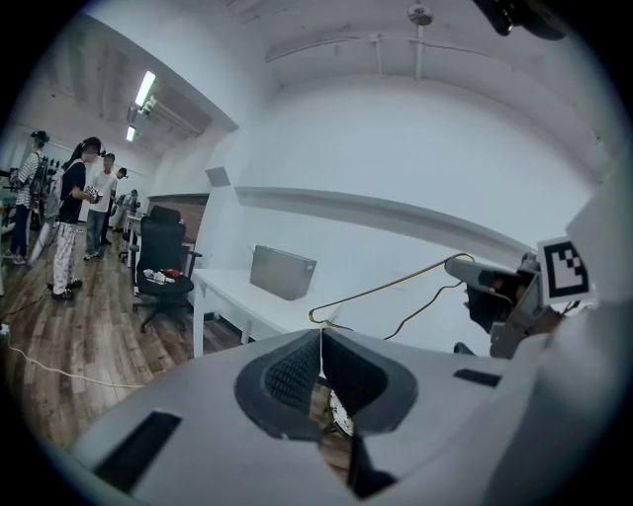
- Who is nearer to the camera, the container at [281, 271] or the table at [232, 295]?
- The table
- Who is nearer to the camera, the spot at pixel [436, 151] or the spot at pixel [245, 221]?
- The spot at pixel [436, 151]
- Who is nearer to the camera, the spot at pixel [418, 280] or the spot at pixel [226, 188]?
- The spot at pixel [418, 280]
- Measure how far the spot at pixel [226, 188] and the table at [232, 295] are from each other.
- 126.1 centimeters
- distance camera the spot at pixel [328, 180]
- 98.0 centimeters
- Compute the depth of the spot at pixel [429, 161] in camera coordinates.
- 76.1 centimeters
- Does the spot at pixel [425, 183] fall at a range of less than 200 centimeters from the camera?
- Yes
